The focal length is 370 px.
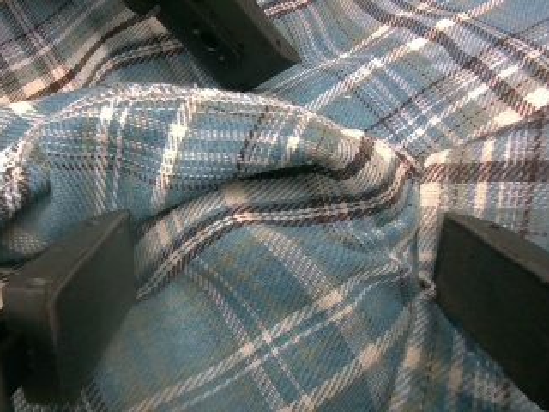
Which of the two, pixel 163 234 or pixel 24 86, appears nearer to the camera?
pixel 163 234

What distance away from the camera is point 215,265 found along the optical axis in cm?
8.8

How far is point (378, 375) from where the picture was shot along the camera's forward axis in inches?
3.57

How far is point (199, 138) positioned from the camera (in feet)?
0.289

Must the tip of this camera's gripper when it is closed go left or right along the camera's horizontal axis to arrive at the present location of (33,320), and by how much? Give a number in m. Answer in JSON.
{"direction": "left", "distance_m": 0.040}

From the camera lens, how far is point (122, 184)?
0.086 metres

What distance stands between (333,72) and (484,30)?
56mm

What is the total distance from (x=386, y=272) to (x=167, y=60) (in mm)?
95

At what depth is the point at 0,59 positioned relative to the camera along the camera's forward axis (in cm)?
12.1

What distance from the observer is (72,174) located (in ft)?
0.286

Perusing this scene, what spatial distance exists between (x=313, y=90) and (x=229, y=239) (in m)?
0.067

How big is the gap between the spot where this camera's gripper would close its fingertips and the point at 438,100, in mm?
69

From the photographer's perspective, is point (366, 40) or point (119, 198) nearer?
point (119, 198)

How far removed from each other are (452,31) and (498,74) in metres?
0.025

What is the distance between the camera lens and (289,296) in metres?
0.089

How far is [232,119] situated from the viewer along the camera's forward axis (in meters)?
0.089

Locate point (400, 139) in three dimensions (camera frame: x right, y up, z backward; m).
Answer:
(0.040, 0.021, -0.121)

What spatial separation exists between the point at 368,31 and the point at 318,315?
4.49 inches

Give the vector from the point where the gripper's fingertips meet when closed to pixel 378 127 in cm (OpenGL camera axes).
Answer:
(3.2, 3.2, -1.1)

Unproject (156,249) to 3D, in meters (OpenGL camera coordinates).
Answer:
(-0.027, -0.010, -0.082)

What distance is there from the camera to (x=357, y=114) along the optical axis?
0.125m

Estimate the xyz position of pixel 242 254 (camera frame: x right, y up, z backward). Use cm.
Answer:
(-0.8, -1.1, -8.8)

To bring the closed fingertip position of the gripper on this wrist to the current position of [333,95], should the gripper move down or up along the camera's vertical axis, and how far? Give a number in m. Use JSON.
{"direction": "up", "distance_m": 0.044}

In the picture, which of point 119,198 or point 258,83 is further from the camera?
point 258,83
